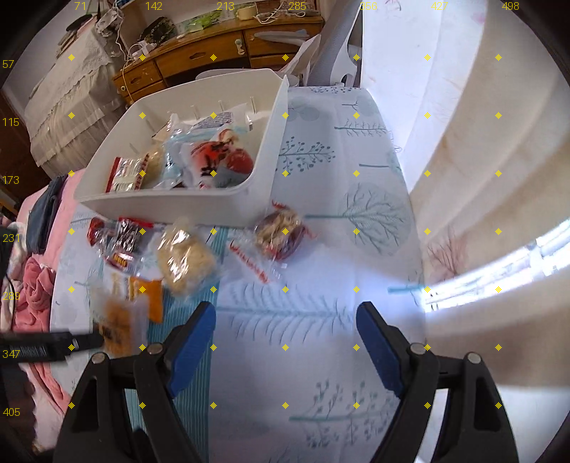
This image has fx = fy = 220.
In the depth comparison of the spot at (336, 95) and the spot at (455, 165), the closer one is the spot at (455, 165).
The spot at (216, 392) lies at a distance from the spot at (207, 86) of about 44.5cm.
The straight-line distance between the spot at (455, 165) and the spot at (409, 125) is 14.3cm.
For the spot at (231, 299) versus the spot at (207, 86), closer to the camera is the spot at (231, 299).
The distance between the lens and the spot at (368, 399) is 17.2cm.
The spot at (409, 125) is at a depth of 23.6cm.
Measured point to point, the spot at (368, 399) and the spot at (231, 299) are 18.2cm apart.
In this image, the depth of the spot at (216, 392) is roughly 18.8cm.
